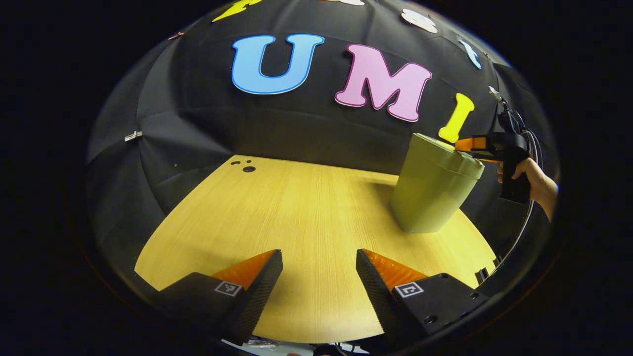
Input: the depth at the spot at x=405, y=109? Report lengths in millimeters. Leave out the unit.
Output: 482
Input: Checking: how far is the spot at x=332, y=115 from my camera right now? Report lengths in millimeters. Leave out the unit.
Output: 540
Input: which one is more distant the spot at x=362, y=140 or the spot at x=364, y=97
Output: spot at x=362, y=140
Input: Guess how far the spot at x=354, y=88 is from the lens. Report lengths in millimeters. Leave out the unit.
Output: 455
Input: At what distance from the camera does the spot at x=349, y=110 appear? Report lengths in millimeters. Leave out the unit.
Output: 520
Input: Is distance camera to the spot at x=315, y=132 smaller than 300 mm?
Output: no
